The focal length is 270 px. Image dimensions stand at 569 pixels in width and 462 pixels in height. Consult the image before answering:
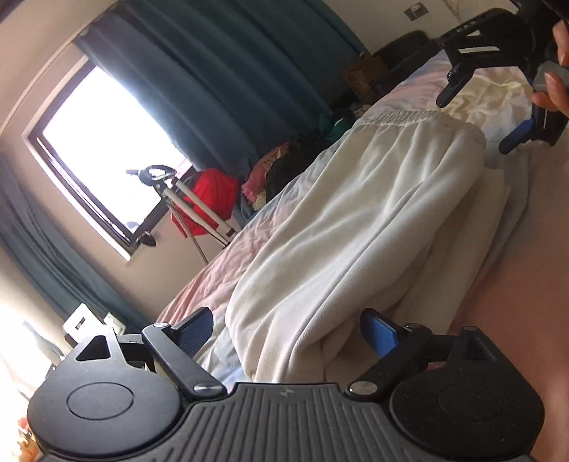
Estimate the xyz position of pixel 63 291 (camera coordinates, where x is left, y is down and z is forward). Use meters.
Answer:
(1.598, 0.332, 1.392)

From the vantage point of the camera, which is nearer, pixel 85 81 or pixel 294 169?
pixel 294 169

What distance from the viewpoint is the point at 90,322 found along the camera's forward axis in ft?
3.832

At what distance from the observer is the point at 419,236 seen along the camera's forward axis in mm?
132

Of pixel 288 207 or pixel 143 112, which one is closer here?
pixel 288 207

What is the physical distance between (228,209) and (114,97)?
1279 mm

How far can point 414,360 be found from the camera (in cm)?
7.1

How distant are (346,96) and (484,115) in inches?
62.29

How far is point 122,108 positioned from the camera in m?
1.439

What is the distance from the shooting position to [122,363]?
0.064 metres

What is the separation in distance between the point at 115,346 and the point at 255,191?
1.326 meters

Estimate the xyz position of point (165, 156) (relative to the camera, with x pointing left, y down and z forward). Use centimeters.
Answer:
(81.0, -59.8, 159.1)

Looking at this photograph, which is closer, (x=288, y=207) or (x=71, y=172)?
(x=288, y=207)

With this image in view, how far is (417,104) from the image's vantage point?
0.461 metres

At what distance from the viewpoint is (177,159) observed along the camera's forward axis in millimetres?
1566

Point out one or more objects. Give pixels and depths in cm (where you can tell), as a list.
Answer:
- window [106, 141]
- red garment [210, 198]: 130.3 cm
- garment steamer stand [185, 198]: 125.8 cm
- elastic waistband [408, 118]

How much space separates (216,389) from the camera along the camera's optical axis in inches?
2.37

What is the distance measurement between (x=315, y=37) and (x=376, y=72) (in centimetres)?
53.4
